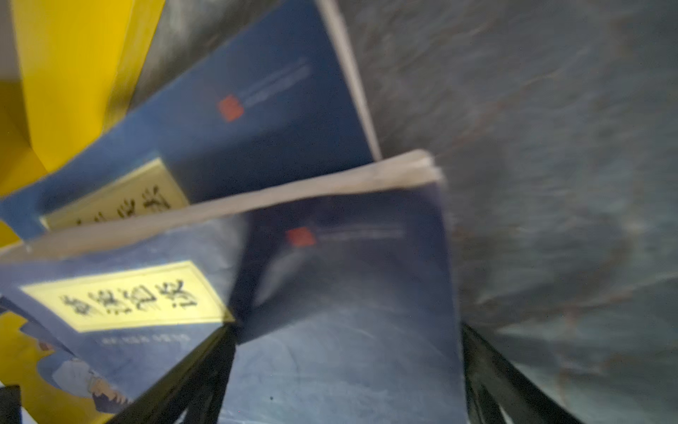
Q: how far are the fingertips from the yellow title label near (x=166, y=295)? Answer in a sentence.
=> The yellow title label near (x=166, y=295) lies roughly 7.3 centimeters from the fingertips.
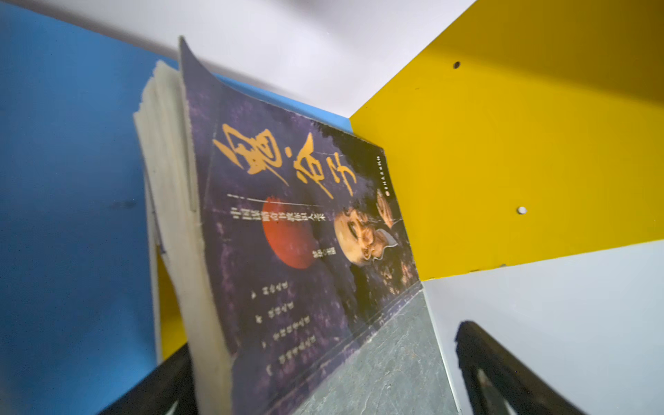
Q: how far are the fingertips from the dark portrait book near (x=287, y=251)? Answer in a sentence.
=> The dark portrait book lies roughly 4.1 centimeters from the fingertips.
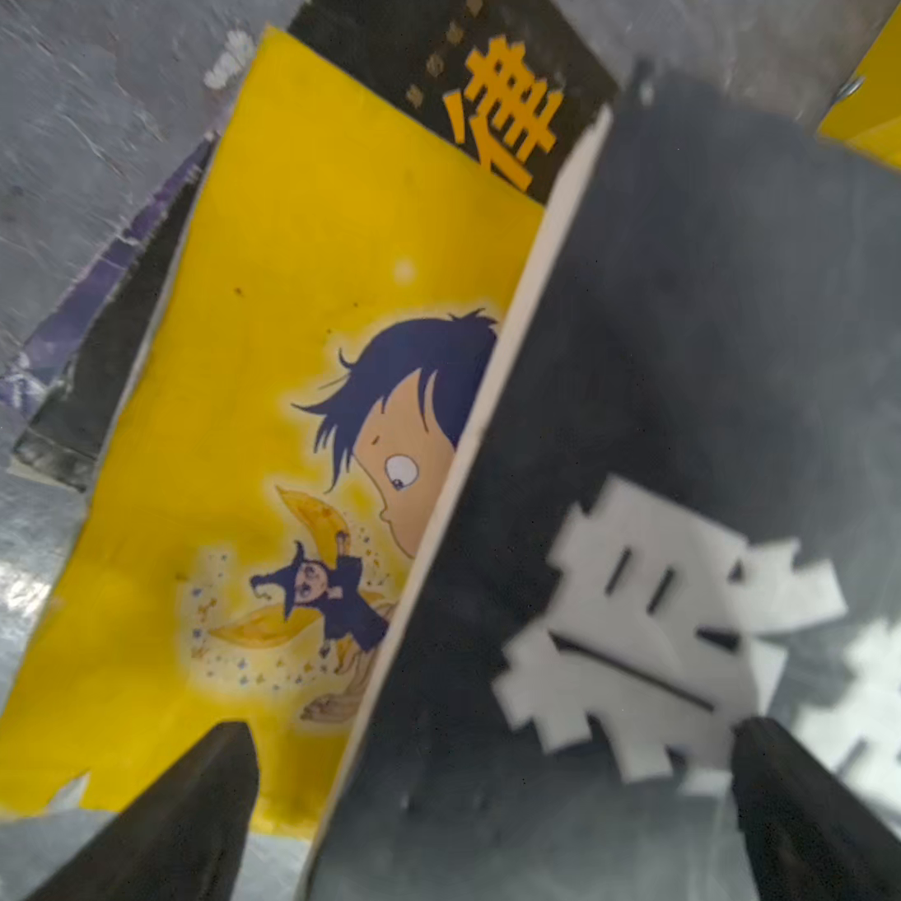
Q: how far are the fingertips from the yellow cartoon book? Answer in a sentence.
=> The yellow cartoon book lies roughly 9.2 centimeters from the fingertips.
